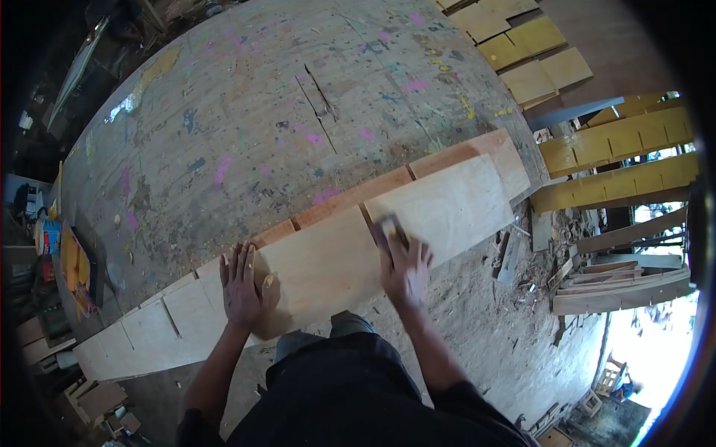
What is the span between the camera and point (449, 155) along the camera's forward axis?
1.742ft

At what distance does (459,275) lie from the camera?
1.421m

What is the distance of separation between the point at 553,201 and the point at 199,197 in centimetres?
229.3

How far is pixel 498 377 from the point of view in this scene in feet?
4.810

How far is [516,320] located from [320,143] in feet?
6.507

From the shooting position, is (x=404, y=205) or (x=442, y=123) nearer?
(x=404, y=205)

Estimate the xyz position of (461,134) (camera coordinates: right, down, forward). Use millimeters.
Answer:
(303, -281, 560)

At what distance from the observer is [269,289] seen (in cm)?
45.3

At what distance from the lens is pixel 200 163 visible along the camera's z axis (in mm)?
486

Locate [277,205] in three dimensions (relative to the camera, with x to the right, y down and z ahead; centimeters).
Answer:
(-18.0, -6.3, 51.1)

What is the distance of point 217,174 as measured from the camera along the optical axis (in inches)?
19.31

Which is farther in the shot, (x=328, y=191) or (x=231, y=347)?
(x=328, y=191)

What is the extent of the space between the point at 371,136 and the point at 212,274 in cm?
50.9

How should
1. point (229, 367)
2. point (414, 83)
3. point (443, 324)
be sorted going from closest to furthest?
point (229, 367)
point (414, 83)
point (443, 324)

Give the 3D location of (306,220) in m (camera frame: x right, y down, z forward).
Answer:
(-0.105, -0.027, 0.492)

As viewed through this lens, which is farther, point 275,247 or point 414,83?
point 414,83

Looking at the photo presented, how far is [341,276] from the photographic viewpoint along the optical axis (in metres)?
0.481

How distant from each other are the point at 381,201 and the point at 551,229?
1932 millimetres

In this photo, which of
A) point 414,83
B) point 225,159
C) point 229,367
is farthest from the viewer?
point 414,83

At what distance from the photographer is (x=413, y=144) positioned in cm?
54.5

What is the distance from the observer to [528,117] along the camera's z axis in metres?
0.968

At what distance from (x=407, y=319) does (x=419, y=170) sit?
1.116 ft

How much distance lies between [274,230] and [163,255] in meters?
0.358
